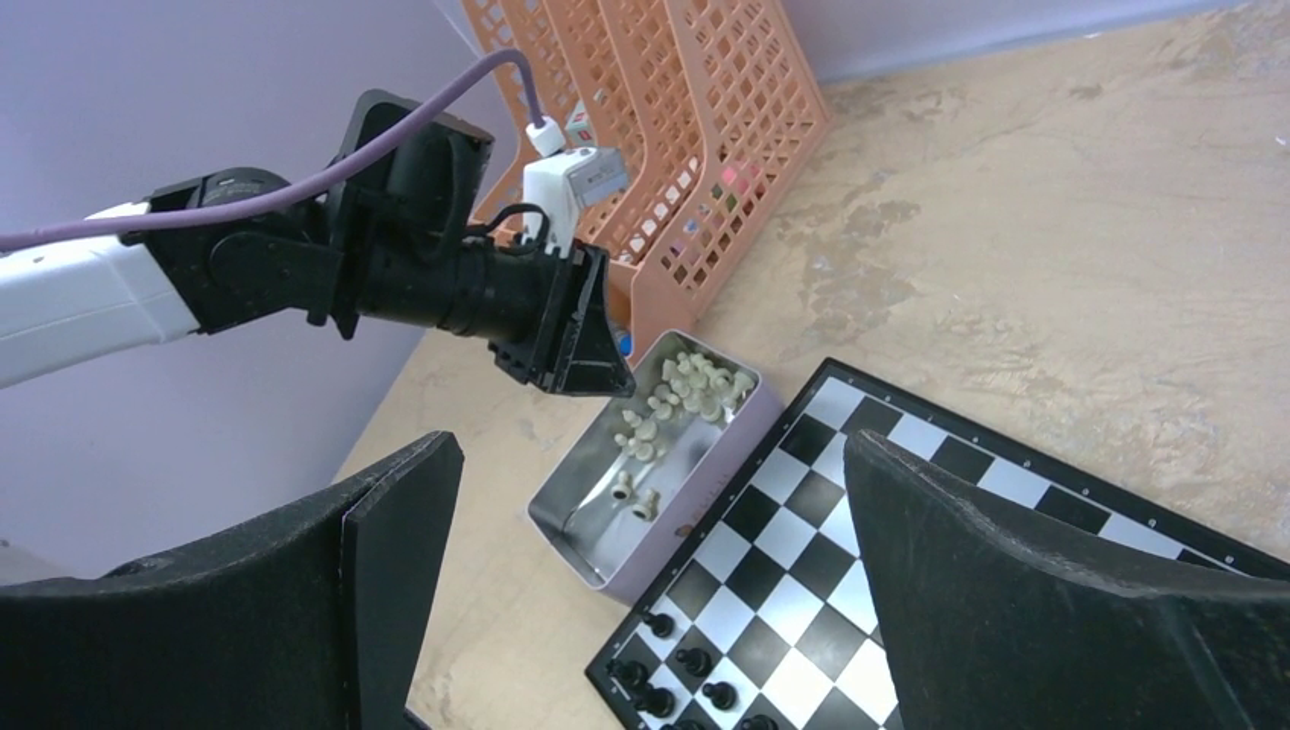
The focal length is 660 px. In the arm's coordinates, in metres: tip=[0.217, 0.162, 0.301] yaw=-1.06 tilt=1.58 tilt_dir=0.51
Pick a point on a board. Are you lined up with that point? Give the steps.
Board: pixel (759, 589)
Spot straight below the gripper: (952, 705)
Offset right in the image ≈ -0.095 m
Offset up in the image ≈ 0.076 m
Image right, in the arm's axes = (cos(yaw), sin(yaw)) = (cos(-1.06), sin(-1.06)) = (0.489, -0.872)
Image up, in the arm's axes = (-sin(yaw), cos(yaw)) = (0.872, 0.489)
Move = offset right * image right + offset up * image up = -0.095 * (0.489, -0.872) + 0.076 * (0.872, 0.489) = (0.020, 0.120) m
New position = tip + move = (0.217, 0.162) + (0.020, 0.120) = (0.237, 0.282) m
Length of the move = sqrt(0.020^2 + 0.120^2) = 0.122 m
Lined up (within 0.02 m)? 0.122 >= 0.02, so no
